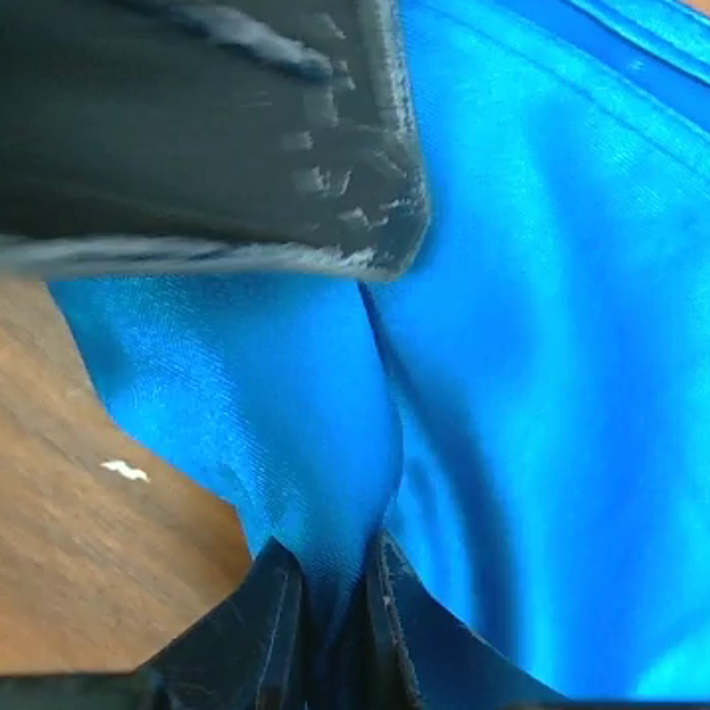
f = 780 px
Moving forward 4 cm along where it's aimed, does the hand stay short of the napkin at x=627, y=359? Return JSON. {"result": false}
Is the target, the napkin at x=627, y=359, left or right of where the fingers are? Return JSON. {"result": "right"}
